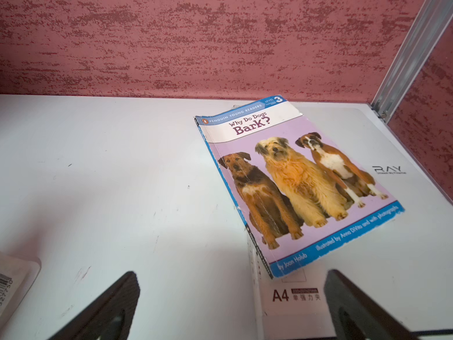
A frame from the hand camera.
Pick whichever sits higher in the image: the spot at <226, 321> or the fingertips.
The fingertips.
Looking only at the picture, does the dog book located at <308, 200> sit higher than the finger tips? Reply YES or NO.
YES.
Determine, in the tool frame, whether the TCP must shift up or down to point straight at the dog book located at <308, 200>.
down
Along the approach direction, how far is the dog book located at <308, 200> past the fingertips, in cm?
10.8
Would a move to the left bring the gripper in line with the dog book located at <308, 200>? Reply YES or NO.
NO.
